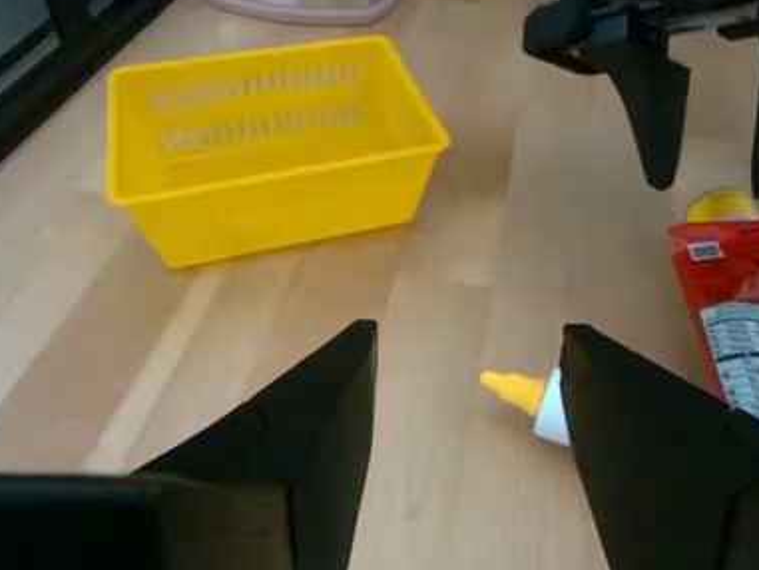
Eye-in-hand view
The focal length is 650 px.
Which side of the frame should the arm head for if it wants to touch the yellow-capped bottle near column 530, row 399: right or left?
Right
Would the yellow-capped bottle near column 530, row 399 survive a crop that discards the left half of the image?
Yes
